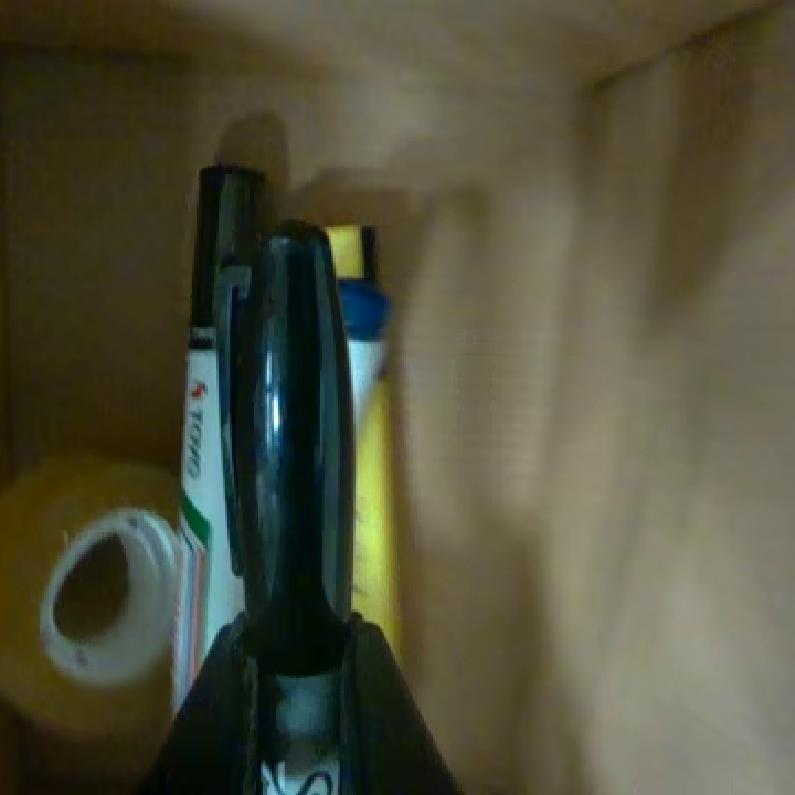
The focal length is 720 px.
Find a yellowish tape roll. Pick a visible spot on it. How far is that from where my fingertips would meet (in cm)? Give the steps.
Where the fingertips would meet: at (303, 658), depth ≈ 9.5 cm
Yellowish tape roll: at (62, 595), depth ≈ 14.8 cm
Ahead = object depth − fingertip depth = 14.8 − 9.5 = 5.3 cm
Right of the fingertips ≈ -5.0 cm
Down from the fingertips ≈ 0.7 cm
Total distance = √(ahead² + right² + down²) = √(5.3² + (-5.0)² + 0.7²) = 7.3 cm
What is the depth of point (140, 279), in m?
0.17
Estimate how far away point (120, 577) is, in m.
0.16
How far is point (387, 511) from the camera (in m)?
0.17
